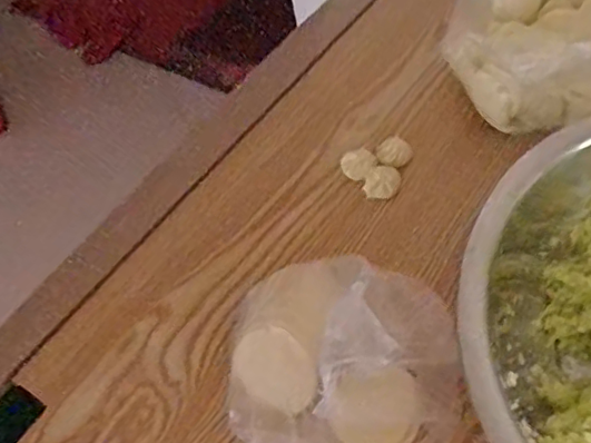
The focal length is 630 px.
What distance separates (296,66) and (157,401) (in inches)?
14.31

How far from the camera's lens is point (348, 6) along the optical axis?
714 mm

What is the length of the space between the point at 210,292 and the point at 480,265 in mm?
228

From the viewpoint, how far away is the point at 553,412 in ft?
1.254

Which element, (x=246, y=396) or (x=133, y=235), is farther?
(x=133, y=235)

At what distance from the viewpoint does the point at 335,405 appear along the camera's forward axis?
15.27 inches

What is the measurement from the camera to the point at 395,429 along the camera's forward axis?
0.403 meters

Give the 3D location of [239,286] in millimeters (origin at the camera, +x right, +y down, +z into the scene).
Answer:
(-42, 52, 514)

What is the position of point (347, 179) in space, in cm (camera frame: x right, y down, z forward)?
(4.6, -3.6, 54.9)

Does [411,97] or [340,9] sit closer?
[411,97]

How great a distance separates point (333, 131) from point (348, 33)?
14.3cm

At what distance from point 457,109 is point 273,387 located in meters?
0.317

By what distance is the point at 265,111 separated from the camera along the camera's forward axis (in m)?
0.637

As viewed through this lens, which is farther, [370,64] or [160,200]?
[370,64]

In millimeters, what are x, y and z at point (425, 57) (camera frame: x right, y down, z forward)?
(134, -169, 635)

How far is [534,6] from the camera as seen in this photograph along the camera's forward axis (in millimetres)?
546

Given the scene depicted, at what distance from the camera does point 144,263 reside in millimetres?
549

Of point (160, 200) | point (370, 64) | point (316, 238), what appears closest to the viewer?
point (316, 238)

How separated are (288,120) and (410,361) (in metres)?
0.304

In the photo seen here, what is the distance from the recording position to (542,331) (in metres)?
0.419

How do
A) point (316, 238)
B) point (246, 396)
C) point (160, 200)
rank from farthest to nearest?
point (160, 200) → point (316, 238) → point (246, 396)

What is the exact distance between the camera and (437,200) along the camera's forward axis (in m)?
0.531

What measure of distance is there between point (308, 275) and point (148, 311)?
0.146 m
